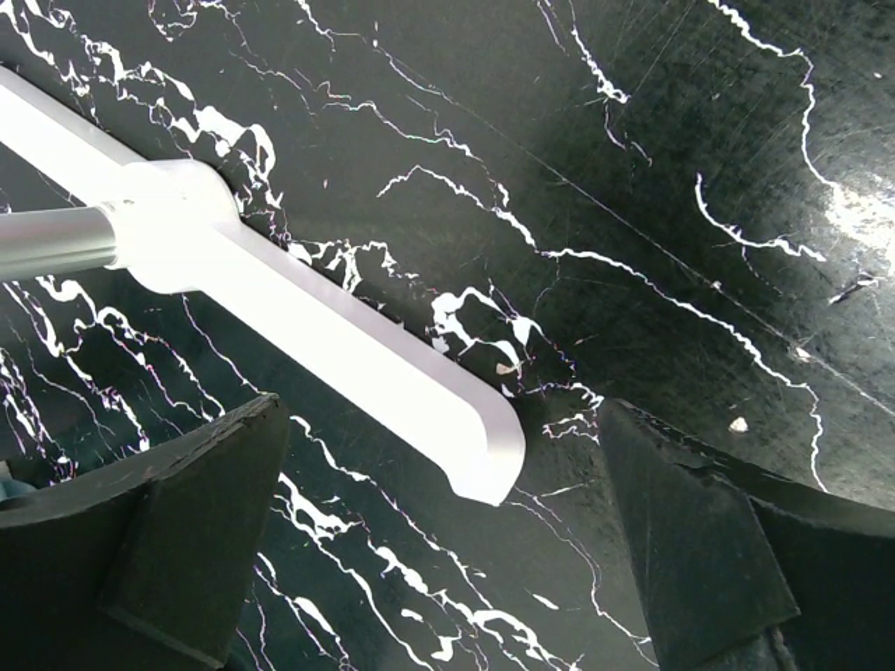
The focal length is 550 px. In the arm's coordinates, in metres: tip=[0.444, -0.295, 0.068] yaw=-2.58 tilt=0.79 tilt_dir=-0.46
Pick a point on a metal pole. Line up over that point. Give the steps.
Metal pole: at (53, 241)
Spot straight below the gripper: (513, 367)
Gap right in the picture ≈ -0.152 m
Gap up in the picture ≈ 0.042 m
Picture right, in the arm's axes = (cos(yaw), sin(yaw)) = (cos(-2.58), sin(-2.58)) = (-0.846, -0.533)
Picture up, in the arm's axes = (-sin(yaw), cos(yaw)) = (0.533, -0.846)
Move = gap right × picture right + gap up × picture up = -0.152 × (-0.846, -0.533) + 0.042 × (0.533, -0.846) = (0.151, 0.045) m
New position = tip + move = (0.444, -0.295) + (0.151, 0.045) = (0.595, -0.250) m
Distance to move = √(0.151² + 0.045²) = 0.158 m
Lined up to begin with (within 0.02 m)? 0.158 ≥ 0.02, so no
